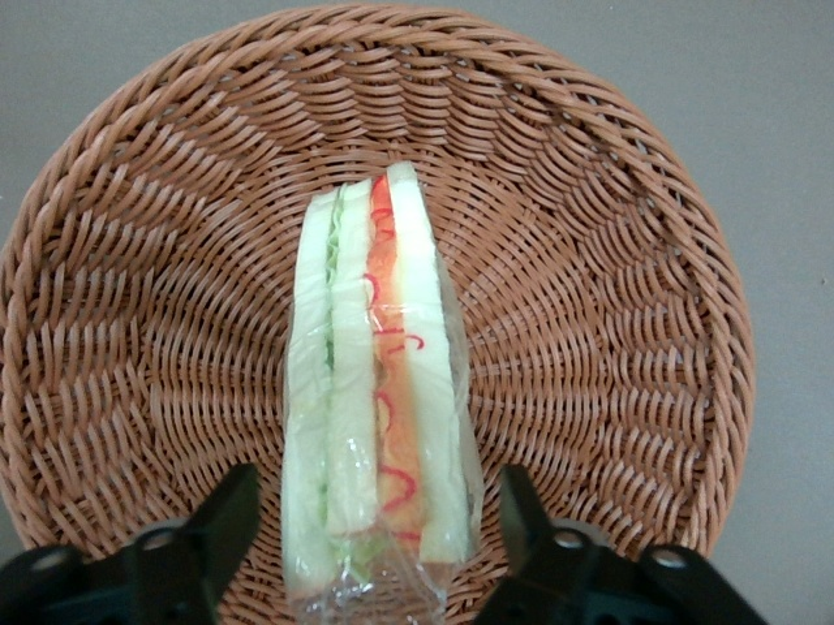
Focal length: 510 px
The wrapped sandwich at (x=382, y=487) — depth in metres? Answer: 0.123 meters
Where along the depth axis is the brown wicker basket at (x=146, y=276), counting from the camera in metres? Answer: 0.225 meters
